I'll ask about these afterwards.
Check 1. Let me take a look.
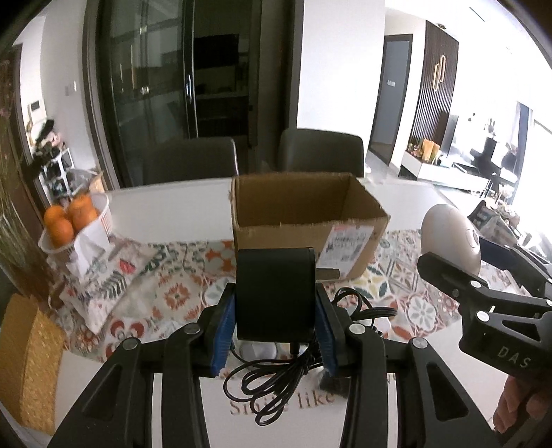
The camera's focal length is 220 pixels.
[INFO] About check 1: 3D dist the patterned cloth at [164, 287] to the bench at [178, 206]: 27.7 centimeters
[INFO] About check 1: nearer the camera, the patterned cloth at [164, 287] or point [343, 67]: the patterned cloth at [164, 287]
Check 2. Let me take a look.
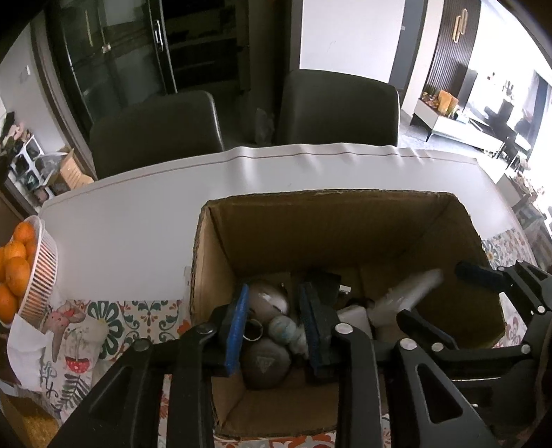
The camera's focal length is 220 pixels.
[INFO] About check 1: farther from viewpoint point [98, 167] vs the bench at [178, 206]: point [98, 167]
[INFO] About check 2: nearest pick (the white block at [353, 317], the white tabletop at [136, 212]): the white block
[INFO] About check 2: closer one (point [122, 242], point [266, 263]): point [266, 263]
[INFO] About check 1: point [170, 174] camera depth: 70.8 centimeters
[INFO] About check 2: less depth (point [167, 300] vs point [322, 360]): point [322, 360]
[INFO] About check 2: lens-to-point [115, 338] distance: 21.1 centimeters
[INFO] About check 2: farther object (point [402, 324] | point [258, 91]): point [258, 91]
